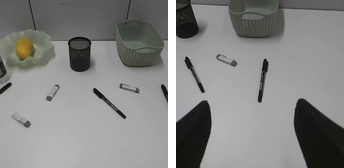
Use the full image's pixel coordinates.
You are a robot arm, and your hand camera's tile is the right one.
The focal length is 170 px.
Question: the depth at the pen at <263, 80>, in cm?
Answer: 43.6 centimeters

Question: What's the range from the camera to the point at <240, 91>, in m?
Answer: 0.424 meters

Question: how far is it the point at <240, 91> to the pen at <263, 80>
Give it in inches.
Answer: 2.5 inches

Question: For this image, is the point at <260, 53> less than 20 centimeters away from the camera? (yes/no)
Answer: no

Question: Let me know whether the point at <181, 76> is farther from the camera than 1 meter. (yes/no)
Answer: no

